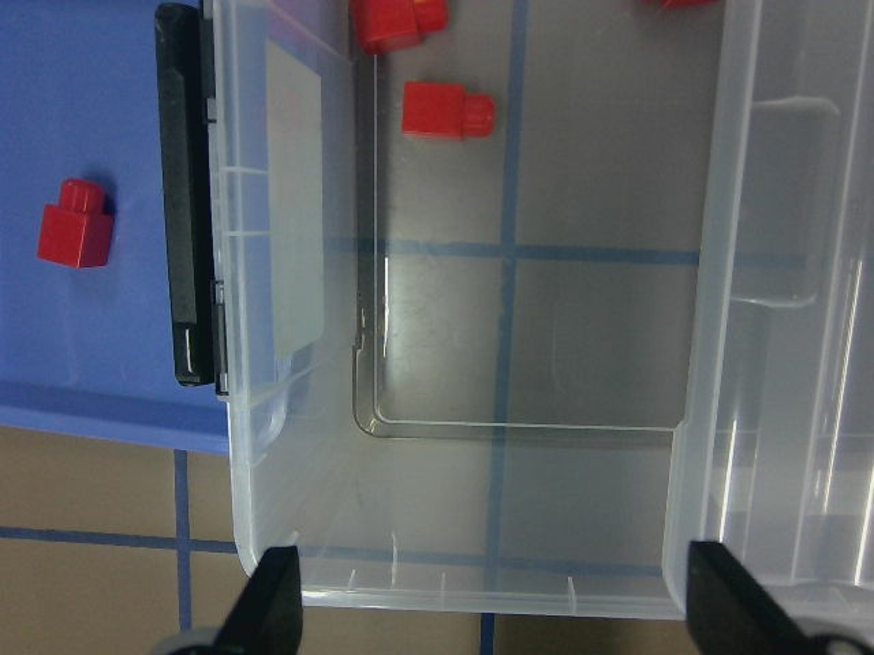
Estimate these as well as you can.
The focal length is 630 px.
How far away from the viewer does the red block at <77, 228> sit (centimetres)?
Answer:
The camera is 42.6 centimetres from the red block at <77, 228>.
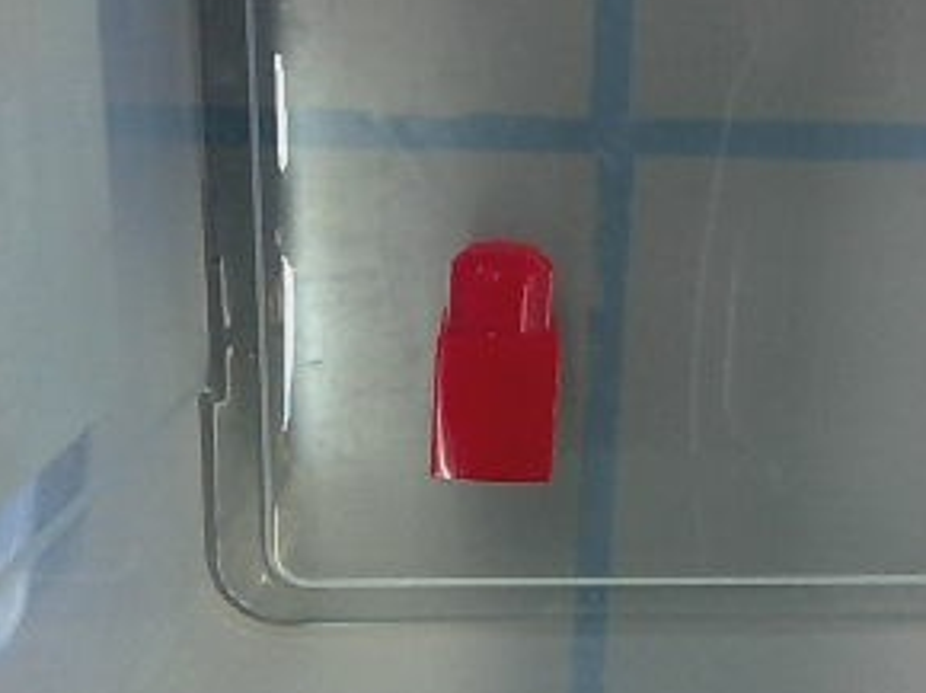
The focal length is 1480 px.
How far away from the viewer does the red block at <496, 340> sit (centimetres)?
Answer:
The camera is 36.3 centimetres from the red block at <496, 340>.
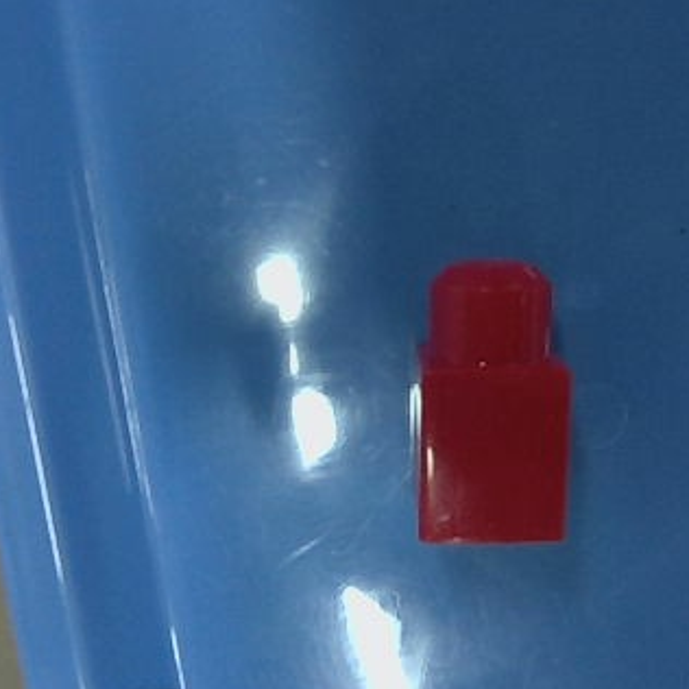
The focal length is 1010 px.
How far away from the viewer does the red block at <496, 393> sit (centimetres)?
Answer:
The camera is 20.9 centimetres from the red block at <496, 393>.
